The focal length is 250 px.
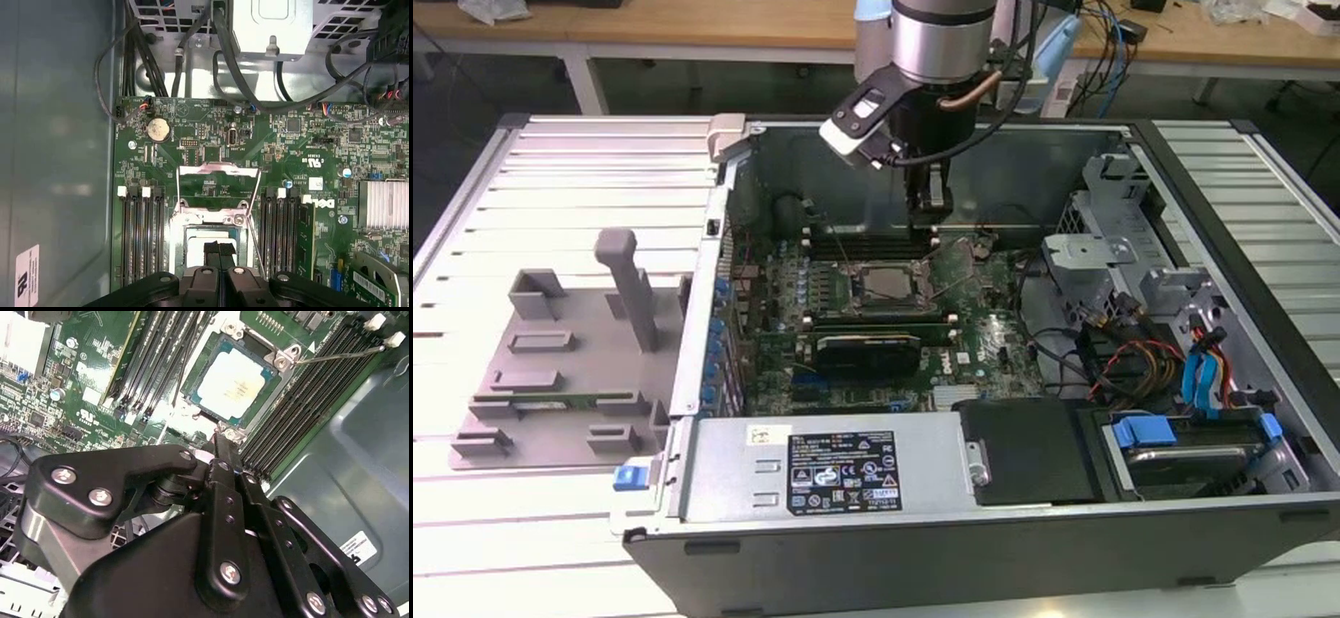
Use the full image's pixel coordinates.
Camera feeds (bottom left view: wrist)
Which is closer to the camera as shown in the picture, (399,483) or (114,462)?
(114,462)

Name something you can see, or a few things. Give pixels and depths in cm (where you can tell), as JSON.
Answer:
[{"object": "thin wire lever", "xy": [339, 356]}, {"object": "cpu", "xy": [231, 381], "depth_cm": 19.8}]

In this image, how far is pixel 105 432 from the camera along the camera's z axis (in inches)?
9.12

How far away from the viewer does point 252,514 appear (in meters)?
0.10

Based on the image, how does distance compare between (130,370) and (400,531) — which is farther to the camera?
(130,370)

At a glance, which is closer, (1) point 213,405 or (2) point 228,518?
(2) point 228,518

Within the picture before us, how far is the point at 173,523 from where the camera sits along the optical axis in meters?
0.08

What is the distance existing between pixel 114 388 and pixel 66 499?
149 mm

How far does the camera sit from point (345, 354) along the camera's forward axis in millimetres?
187

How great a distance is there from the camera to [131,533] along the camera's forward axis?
0.22 m

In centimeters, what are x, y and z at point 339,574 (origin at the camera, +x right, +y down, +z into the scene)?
(4.9, 4.0, 9.1)

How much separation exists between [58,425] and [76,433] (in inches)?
0.66

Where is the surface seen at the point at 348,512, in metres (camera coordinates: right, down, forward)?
(0.095, 0.032, 0.164)

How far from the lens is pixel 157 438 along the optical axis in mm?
234

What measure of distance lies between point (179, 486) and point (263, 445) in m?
0.14

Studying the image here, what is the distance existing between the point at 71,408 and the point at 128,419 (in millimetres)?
58

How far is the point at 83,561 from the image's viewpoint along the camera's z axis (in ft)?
0.20

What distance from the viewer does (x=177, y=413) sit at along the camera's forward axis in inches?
8.58
